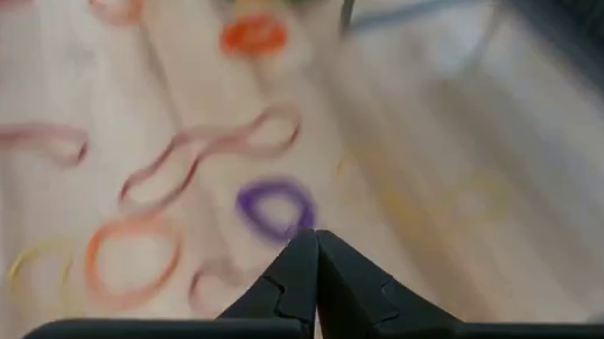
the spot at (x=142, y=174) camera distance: 27 cm
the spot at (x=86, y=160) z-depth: 28 cm
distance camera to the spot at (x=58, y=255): 24 cm
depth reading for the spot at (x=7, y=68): 32 cm
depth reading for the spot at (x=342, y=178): 28 cm
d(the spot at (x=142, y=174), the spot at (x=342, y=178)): 15 cm
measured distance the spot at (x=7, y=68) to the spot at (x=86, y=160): 13 cm
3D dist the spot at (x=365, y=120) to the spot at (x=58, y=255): 25 cm
